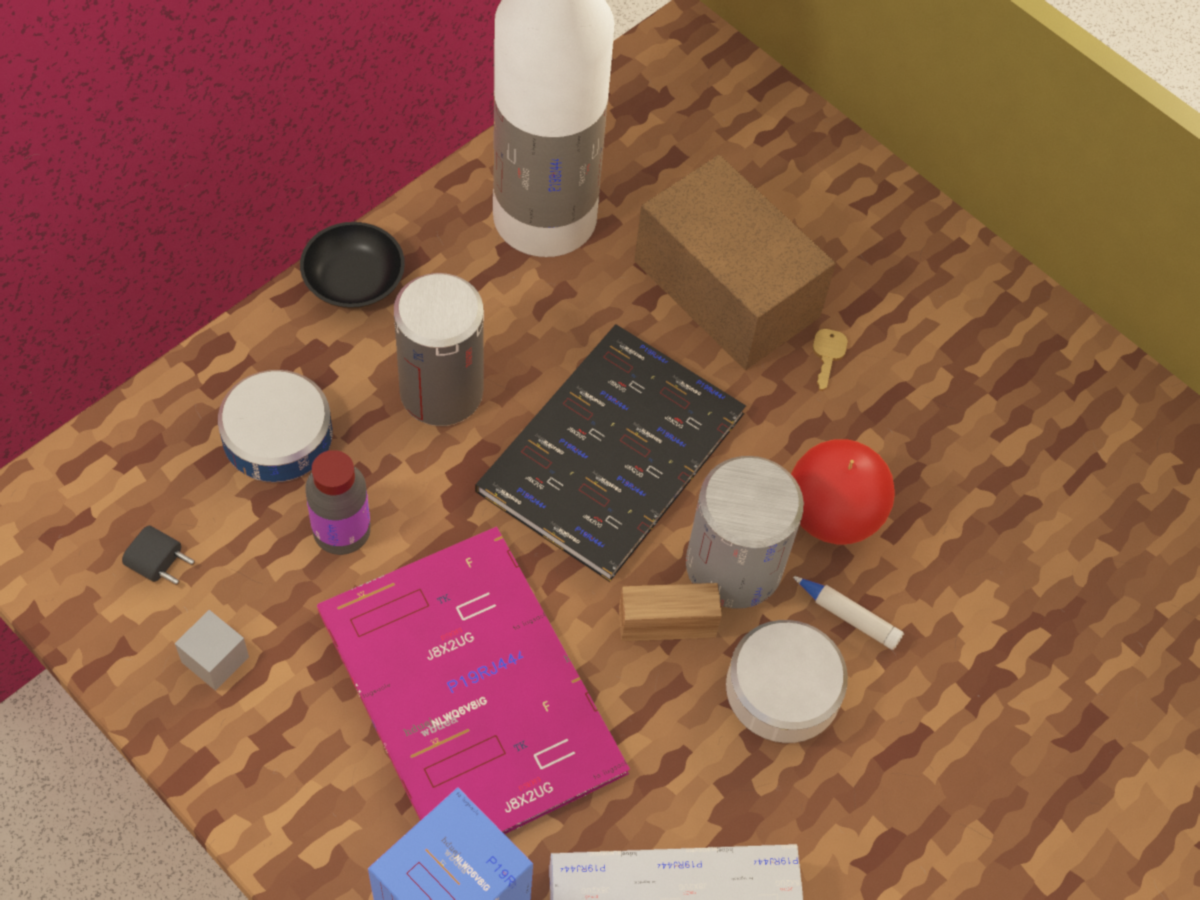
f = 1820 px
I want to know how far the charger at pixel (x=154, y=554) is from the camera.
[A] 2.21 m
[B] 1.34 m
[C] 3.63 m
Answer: [B]
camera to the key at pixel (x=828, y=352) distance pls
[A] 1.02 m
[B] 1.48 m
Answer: [B]
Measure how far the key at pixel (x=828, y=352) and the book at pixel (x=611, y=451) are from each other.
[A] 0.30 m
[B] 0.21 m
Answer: [B]
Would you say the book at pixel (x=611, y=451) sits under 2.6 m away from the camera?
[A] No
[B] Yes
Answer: [B]
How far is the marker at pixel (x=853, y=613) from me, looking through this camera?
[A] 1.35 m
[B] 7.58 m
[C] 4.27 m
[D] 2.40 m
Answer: [A]
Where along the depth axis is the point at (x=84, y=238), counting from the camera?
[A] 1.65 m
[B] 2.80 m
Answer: [A]
